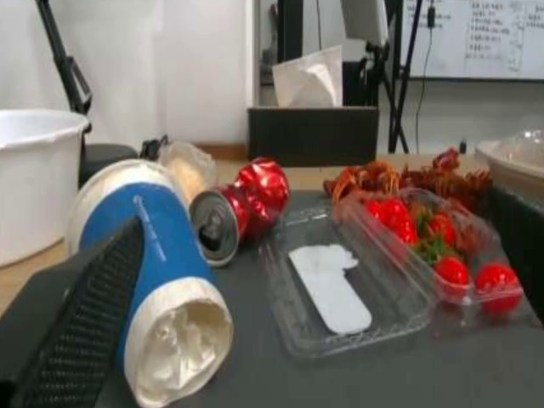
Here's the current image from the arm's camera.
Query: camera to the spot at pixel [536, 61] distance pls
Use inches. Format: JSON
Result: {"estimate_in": 100.0}
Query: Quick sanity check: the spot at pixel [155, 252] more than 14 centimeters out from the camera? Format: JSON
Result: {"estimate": true}
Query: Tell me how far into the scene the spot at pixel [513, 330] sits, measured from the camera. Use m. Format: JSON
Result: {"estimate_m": 0.291}
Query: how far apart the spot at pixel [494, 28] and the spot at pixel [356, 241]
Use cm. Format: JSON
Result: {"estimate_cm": 258.6}
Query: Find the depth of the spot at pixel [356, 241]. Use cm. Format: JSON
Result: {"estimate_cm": 39.5}
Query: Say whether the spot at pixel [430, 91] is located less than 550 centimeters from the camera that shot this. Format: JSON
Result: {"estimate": true}
